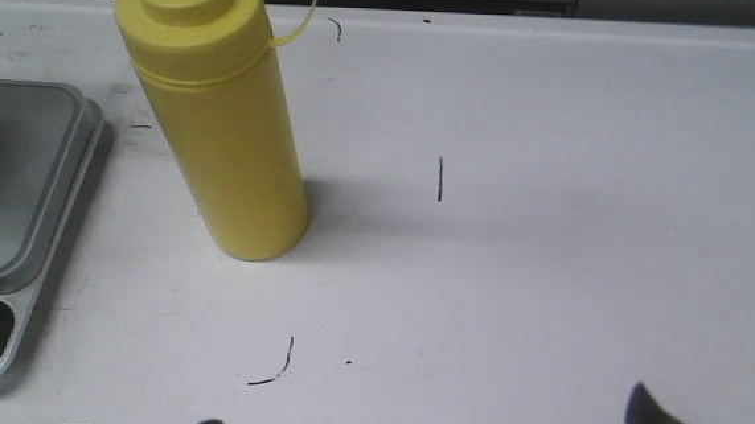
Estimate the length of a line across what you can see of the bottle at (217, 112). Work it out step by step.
Physical span ≈ 5.9 cm
Endpoints: (164, 132), (282, 89)
Span in pixels = √((282 − 164)² + (132 − 89)²) = 126 px
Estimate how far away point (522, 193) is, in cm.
43.8
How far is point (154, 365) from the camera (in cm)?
36.7
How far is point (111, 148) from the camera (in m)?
0.441
